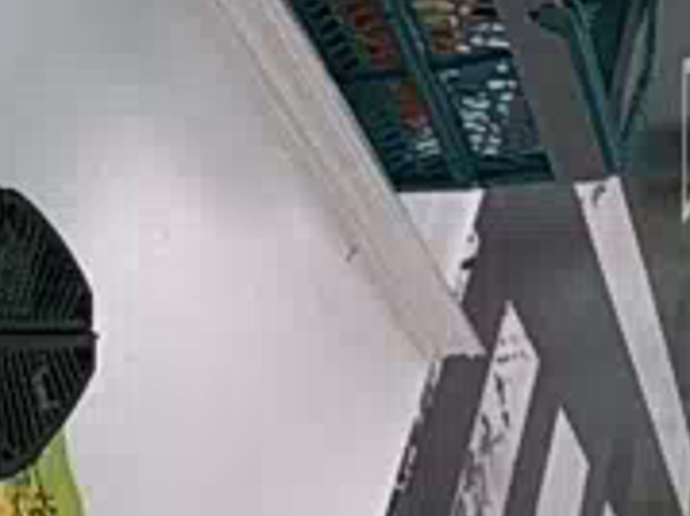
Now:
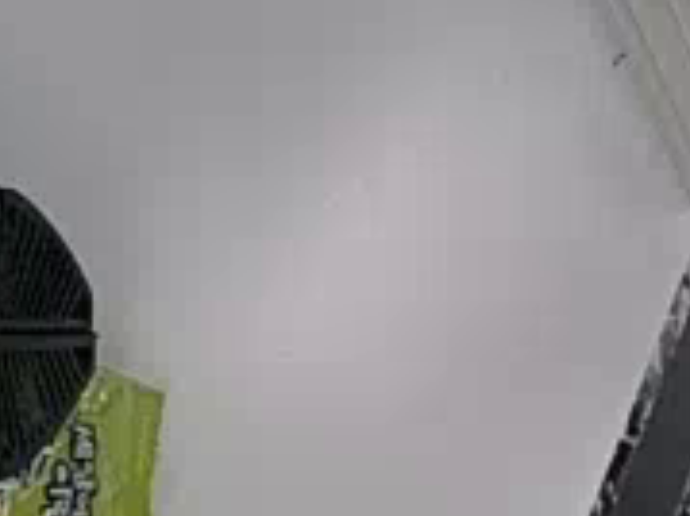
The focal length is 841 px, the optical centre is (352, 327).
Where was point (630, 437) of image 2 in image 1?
[397, 482]
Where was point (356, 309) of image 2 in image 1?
out of view
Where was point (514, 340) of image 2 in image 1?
[277, 507]
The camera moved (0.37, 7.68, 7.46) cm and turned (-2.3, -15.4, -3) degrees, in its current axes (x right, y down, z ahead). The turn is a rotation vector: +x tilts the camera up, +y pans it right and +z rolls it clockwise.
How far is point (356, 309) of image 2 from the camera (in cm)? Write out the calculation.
Match in image 1: out of view, so can't triangulate
Depth by eye ≈ 32.1 cm
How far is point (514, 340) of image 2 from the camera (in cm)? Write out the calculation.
Match in image 1: (277, 507)
Lens distortion: small
With the camera's turn undone = (277, 507) rotated by (2.3, 15.4, 3) degrees = (496, 475)
Disparity in y = 475 − 340 = 135 px
Pixels from centre = 475 − 327 = 148 px
Depth = (focal length × move down − pixels from centre × move ahead) ÷ disparity = (841 × 7.68 − 148 × 7.46) ÷ 135 = (6458.88 − 1104.08) ÷ 135 = 5354.8 ÷ 135 = 39.7 cm
